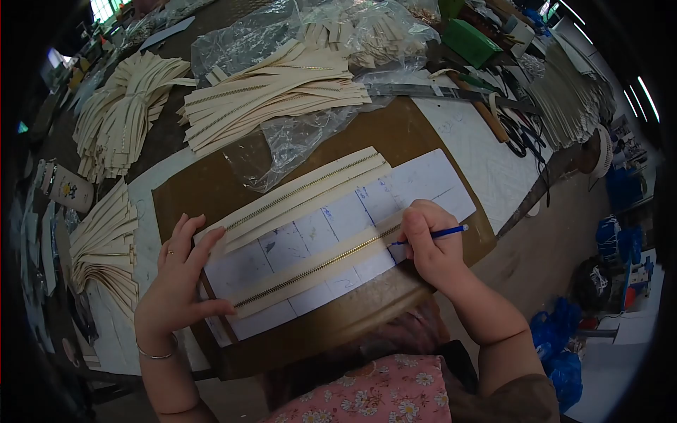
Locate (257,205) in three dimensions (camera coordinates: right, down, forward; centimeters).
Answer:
(-10.4, -1.3, 25.7)

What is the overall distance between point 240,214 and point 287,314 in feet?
0.44

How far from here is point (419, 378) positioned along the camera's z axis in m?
0.18

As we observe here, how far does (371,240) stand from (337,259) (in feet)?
0.15

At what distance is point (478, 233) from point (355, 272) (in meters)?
0.20

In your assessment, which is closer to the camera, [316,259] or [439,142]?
[316,259]

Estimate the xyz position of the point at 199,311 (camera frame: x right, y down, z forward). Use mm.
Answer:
(-160, 109, 190)

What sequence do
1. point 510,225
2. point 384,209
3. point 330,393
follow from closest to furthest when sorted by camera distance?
point 330,393
point 384,209
point 510,225

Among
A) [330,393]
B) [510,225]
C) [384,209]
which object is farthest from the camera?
[510,225]

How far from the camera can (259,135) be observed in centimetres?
28.4

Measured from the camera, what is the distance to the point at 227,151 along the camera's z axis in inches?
10.86

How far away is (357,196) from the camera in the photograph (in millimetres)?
276

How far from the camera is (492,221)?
0.980 feet

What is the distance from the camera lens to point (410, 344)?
317 mm

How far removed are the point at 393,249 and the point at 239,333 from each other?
0.730 feet

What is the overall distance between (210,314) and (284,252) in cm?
12.2

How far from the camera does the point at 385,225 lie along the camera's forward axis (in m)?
0.27

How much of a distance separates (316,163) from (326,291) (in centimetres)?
16.2

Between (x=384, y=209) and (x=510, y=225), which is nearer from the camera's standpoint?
(x=384, y=209)

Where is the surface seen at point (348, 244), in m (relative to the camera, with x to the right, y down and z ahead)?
(0.009, 0.035, 0.261)

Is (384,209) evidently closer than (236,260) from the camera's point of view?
No

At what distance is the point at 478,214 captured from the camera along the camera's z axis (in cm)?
29.1

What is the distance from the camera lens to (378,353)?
0.28 metres
